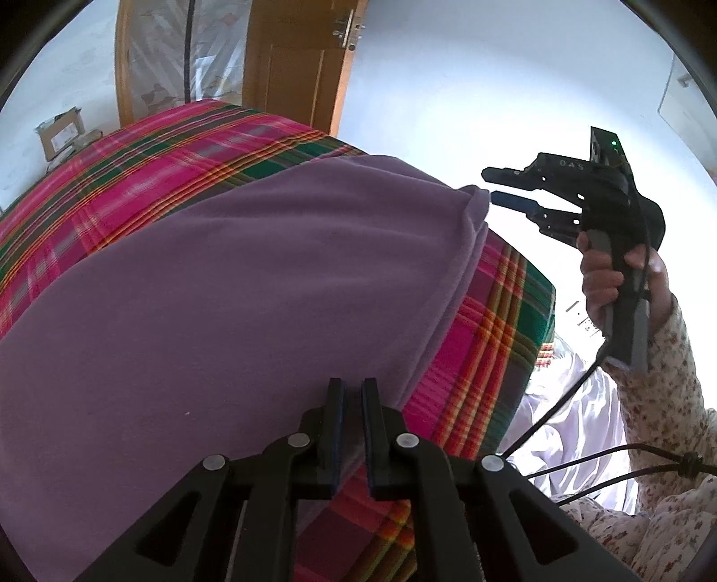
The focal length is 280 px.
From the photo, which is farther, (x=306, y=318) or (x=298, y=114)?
(x=298, y=114)

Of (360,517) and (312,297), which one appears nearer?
(360,517)

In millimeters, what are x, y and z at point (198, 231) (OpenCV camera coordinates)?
(-102, -53, 152)

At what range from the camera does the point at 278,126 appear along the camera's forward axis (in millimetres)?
318

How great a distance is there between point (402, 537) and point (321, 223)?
7.64 inches

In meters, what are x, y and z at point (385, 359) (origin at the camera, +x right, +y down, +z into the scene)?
(0.016, 0.024, 0.139)

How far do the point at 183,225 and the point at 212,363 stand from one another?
0.320ft

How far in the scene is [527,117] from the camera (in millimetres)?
710

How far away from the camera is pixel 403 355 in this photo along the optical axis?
14.2 cm

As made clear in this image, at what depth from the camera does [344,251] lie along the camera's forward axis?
17.2 centimetres

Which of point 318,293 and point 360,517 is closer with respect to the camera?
point 360,517

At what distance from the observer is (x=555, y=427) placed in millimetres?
385

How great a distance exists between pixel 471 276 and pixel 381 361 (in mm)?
110

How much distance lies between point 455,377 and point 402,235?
0.345ft

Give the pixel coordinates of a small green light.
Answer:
[613, 143]

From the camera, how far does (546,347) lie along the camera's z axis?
27.1 centimetres

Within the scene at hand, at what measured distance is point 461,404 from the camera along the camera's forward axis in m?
0.14

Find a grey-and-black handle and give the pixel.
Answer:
(628, 331)

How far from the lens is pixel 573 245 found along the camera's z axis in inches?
8.45
